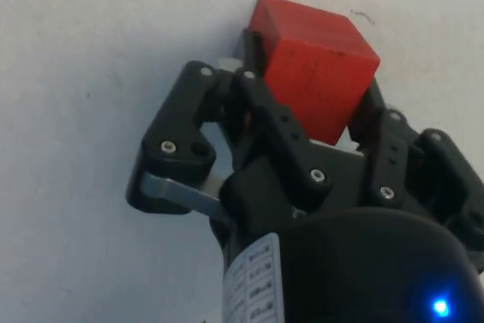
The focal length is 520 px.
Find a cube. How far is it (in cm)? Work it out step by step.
Location: (316, 68)
Opposite edges: (263, 41), (362, 96)
Apparent span = √((362 − 263)² + (96 − 41)²) = 113 px
Real span ≈ 4.9 cm
Depth = focal length × real span ÷ apparent span = 520 × 4.9 ÷ 113 = 22.5 cm
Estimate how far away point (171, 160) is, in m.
0.149
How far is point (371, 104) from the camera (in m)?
0.216
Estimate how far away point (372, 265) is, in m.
0.109
